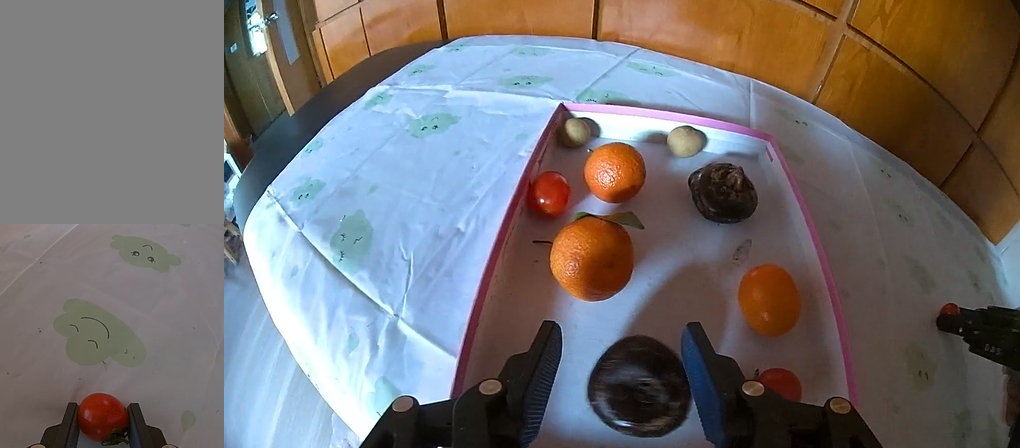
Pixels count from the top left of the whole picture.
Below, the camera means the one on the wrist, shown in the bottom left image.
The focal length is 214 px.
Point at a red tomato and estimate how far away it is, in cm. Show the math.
Pixel: (102, 416)
Edges: (89, 395), (112, 432)
Size in the image = √((112 - 89)² + (432 - 395)²) = 44 px
Actual size ≈ 2.3 cm
Distance = focal length · actual size / size in the image = 214 · 2.3 / 44 = 11.2 cm
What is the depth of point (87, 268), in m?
0.169
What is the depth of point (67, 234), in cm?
18.7
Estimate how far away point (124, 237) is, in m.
0.187
